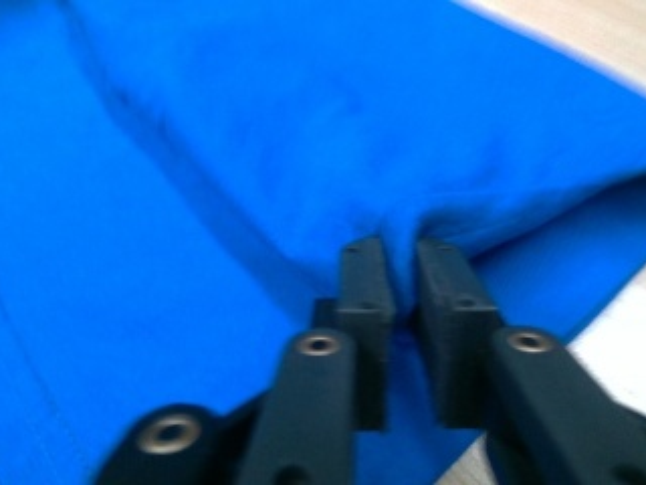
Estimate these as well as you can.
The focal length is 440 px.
Between the blue cloth at 261,122 and the point at 560,166, the greater distance from the camera belongs to the blue cloth at 261,122.
In the comparison between the point at 114,289 and the point at 134,35, the closer to the camera is the point at 114,289.
Between the point at 437,128 and the point at 447,209, the more distant from the lens is the point at 437,128.
From the viewpoint of this photo, the point at 346,79 is 17.6 centimetres away.
From the lens, the point at 602,162 is about 12.6 centimetres away.
